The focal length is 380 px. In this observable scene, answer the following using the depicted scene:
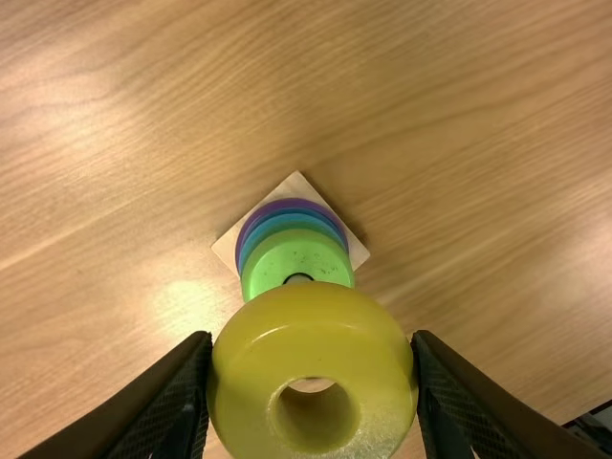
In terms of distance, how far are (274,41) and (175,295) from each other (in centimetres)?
20.3

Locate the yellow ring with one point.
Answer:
[247, 368]

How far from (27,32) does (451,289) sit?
364 mm

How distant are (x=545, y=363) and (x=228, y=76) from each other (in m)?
0.356

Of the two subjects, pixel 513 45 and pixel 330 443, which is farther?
pixel 513 45

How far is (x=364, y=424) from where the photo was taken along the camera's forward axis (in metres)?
0.080

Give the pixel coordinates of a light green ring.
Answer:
[305,251]

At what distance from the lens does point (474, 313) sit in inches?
12.31

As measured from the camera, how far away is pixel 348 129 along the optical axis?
28.2cm

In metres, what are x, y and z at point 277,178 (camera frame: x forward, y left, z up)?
(0.282, 0.024, 0.037)

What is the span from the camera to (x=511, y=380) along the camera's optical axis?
0.324m

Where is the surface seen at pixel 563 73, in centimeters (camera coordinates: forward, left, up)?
(29.3, -20.1, 12.2)

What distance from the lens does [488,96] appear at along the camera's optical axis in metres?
0.289

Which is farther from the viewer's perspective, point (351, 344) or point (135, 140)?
point (135, 140)

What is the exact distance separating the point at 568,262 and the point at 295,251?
0.883ft

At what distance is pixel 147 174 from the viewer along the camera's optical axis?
0.895 ft

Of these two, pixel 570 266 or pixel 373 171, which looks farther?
pixel 570 266

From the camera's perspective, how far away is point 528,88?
292mm

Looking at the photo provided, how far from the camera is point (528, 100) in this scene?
0.293m
